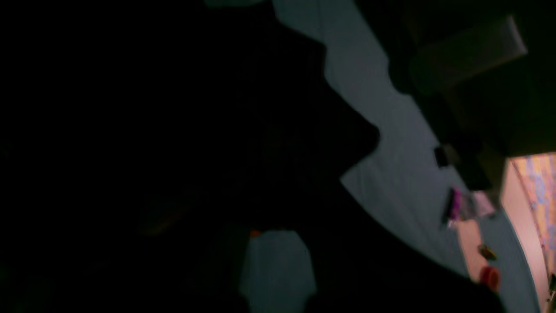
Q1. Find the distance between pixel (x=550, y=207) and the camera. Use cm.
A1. The depth of pixel (x=550, y=207) is 70.4 cm.

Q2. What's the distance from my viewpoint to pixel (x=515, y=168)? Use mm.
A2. The range from the camera to pixel (x=515, y=168) is 600 mm.

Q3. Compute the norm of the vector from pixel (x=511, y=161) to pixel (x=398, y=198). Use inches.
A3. From pixel (x=511, y=161) to pixel (x=398, y=198) it is 19.5 in.

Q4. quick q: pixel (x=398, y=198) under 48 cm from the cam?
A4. Yes.

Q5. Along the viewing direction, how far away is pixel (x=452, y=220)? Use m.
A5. The camera is separated from pixel (x=452, y=220) by 0.388 m.

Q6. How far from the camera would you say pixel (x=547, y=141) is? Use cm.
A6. Relative to the camera, pixel (x=547, y=141) sits at a depth of 49.3 cm.

